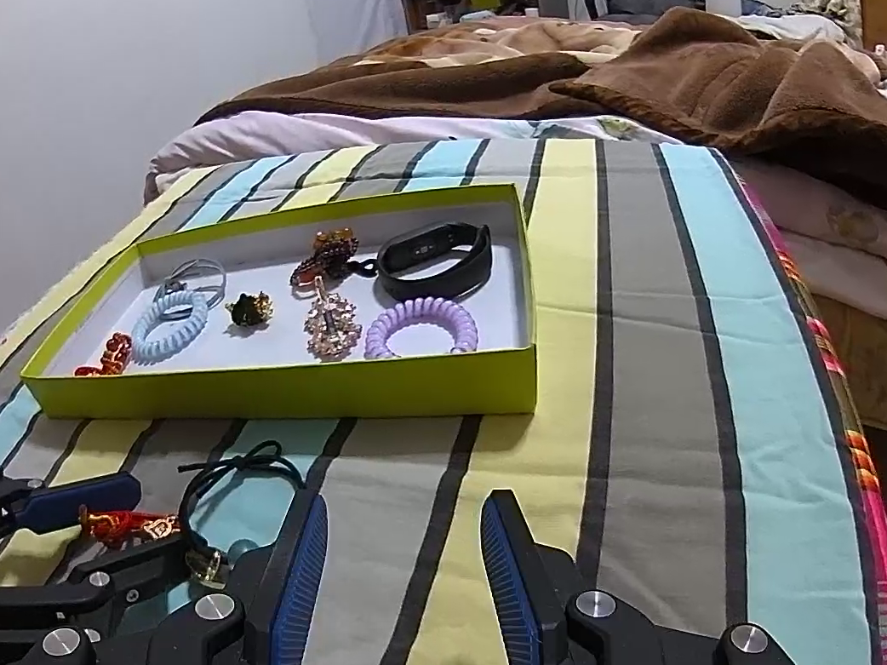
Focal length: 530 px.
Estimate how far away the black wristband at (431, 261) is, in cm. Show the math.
Real size ≈ 6.3 cm
Edge pixels: (377, 264), (491, 258)
Apparent size = √((491 - 377)² + (264 - 258)²) = 114 px
Distance = focal length × real size / apparent size = 530 × 6.3 / 114 = 29.3 cm
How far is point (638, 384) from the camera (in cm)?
20.1
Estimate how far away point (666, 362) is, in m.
0.206
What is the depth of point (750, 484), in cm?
15.3
